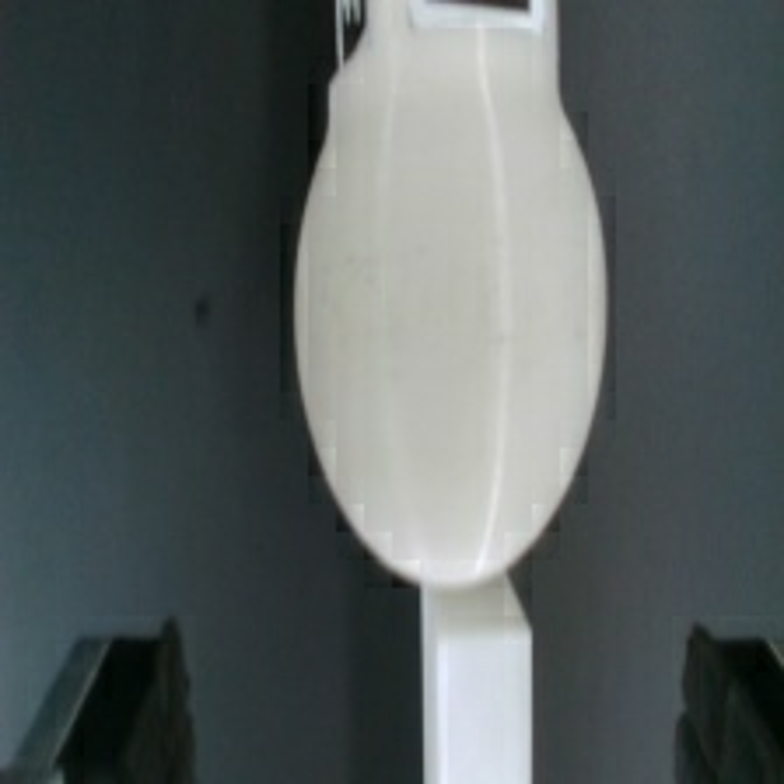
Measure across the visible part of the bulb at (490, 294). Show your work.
Real span ≈ 5.3 cm
Edge pixels: (295, 294), (603, 294)
Apparent span = 603 - 295 = 308 px
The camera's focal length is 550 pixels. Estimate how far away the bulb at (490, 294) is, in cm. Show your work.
Depth = focal length * real span / apparent span = 550 * 5.3 / 308 = 9.5 cm
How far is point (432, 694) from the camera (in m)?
0.127
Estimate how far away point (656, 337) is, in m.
0.147
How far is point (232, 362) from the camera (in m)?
0.139
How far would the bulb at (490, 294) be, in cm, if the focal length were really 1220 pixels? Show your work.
Depth = focal length * real span / apparent span = 1220 * 5.3 / 308 = 21.0 cm
